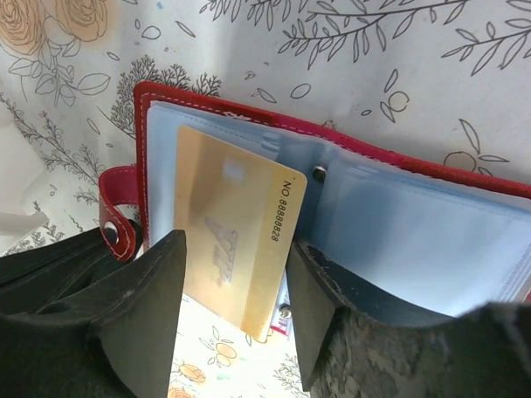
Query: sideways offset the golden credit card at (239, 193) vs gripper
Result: Right: 0.2 centimetres
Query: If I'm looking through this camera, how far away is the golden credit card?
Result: 13.8 centimetres
